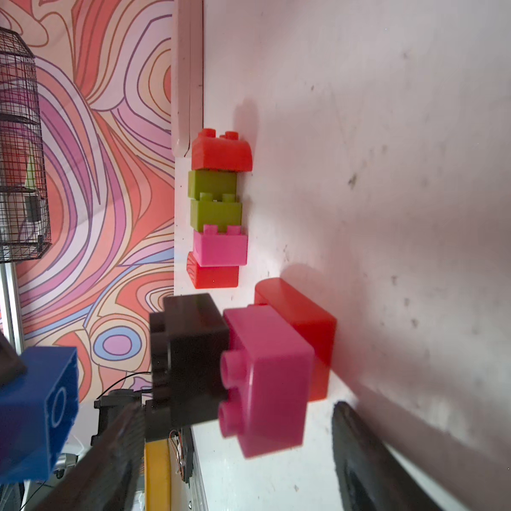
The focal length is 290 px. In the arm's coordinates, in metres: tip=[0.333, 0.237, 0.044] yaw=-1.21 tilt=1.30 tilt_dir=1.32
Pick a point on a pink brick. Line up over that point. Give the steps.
Pink brick: pixel (265, 376)
Where the gripper would land: (242, 418)
Error right in the image ≈ 0.015 m
Error up in the image ≈ 0.016 m
Image right, in the arm's axes = (cos(yaw), sin(yaw)) = (cos(-1.21), sin(-1.21)) = (0.353, -0.936)
Image up, in the arm's axes = (-sin(yaw), cos(yaw)) = (0.936, 0.353)
Move = error right * image right + error up * image up = 0.015 * (0.353, -0.936) + 0.016 * (0.936, 0.353) = (0.020, -0.008) m
Target = tip + move = (0.333, 0.237) + (0.020, -0.008) = (0.353, 0.229) m
Length of the move = sqrt(0.020^2 + (-0.008)^2) = 0.022 m
Lined up already (within 0.02 m)? 0.022 >= 0.02, so no
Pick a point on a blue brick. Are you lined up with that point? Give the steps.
Blue brick: pixel (30, 415)
Where the gripper would land: (242, 418)
Error right in the image ≈ -0.023 m
Error up in the image ≈ -0.001 m
Image right, in the arm's axes = (cos(yaw), sin(yaw)) = (cos(-1.21), sin(-1.21)) = (0.353, -0.936)
Image up, in the arm's axes = (-sin(yaw), cos(yaw)) = (0.936, 0.353)
Move = error right * image right + error up * image up = -0.023 * (0.353, -0.936) + (-0.001) * (0.936, 0.353) = (-0.009, 0.021) m
Target = tip + move = (0.333, 0.237) + (-0.009, 0.021) = (0.324, 0.258) m
Length of the move = sqrt((-0.009)^2 + 0.021^2) = 0.023 m
Lined up (within 0.02 m)? 0.023 >= 0.02, so no
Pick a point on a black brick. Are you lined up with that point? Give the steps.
Black brick: pixel (194, 349)
Where the gripper would land: (242, 418)
Error right in the image ≈ -0.004 m
Error up in the image ≈ 0.021 m
Image right, in the arm's axes = (cos(yaw), sin(yaw)) = (cos(-1.21), sin(-1.21)) = (0.353, -0.936)
Image up, in the arm's axes = (-sin(yaw), cos(yaw)) = (0.936, 0.353)
Move = error right * image right + error up * image up = -0.004 * (0.353, -0.936) + 0.021 * (0.936, 0.353) = (0.018, 0.011) m
Target = tip + move = (0.333, 0.237) + (0.018, 0.011) = (0.351, 0.248) m
Length of the move = sqrt(0.018^2 + 0.011^2) = 0.021 m
Lined up (within 0.02 m)? 0.021 >= 0.02, so no
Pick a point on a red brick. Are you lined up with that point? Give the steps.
Red brick: pixel (309, 327)
Where the gripper would land: (242, 418)
Error right in the image ≈ 0.003 m
Error up in the image ≈ 0.027 m
Image right, in the arm's axes = (cos(yaw), sin(yaw)) = (cos(-1.21), sin(-1.21)) = (0.353, -0.936)
Image up, in the arm's axes = (-sin(yaw), cos(yaw)) = (0.936, 0.353)
Move = error right * image right + error up * image up = 0.003 * (0.353, -0.936) + 0.027 * (0.936, 0.353) = (0.026, 0.007) m
Target = tip + move = (0.333, 0.237) + (0.026, 0.007) = (0.359, 0.244) m
Length of the move = sqrt(0.026^2 + 0.007^2) = 0.027 m
Lined up (within 0.02 m)? 0.027 >= 0.02, so no
